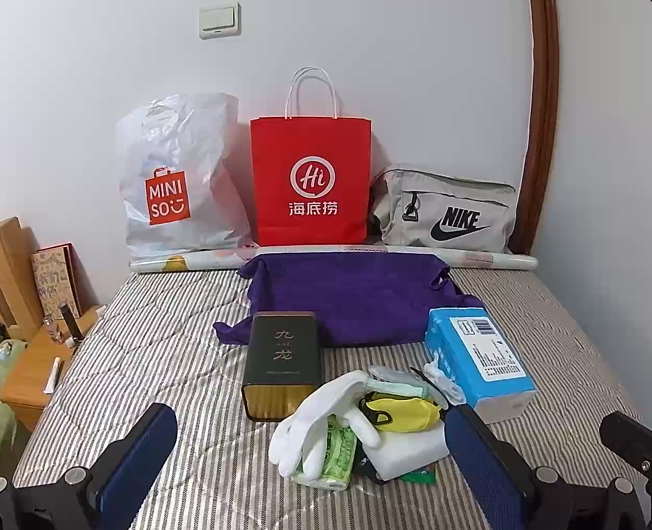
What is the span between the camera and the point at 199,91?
596 millimetres

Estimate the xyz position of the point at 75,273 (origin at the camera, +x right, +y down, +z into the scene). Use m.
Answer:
(-0.723, -0.005, 0.730)

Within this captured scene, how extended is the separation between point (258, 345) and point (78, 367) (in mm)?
292

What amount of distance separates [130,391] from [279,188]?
44.6 centimetres

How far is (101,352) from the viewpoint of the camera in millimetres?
383

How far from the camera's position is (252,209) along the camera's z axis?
0.674 metres

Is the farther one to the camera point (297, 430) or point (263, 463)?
point (263, 463)

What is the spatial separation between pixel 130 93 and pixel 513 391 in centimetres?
88.1

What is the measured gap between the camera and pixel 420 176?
2.115 ft

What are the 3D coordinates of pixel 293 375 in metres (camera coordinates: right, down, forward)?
(-0.031, 0.105, 0.296)

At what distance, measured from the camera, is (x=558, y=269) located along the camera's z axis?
69.7 cm

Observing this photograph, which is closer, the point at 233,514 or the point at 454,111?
the point at 233,514

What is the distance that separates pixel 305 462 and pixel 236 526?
0.091 metres

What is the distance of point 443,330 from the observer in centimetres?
37.6

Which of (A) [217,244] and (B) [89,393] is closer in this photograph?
(B) [89,393]

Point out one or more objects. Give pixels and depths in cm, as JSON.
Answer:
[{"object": "blue tissue pack", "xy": [480, 365], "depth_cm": 31.7}, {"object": "grey Nike bag", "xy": [448, 213], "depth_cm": 63.8}, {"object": "paper roll", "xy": [490, 261], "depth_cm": 64.0}, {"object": "green tissue pack", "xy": [336, 456], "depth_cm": 24.6}, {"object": "wooden nightstand", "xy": [40, 370], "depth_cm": 51.7}, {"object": "white glove", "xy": [317, 422], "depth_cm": 25.0}]

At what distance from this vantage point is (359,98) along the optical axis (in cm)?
65.4

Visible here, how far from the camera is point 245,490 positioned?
0.238 meters
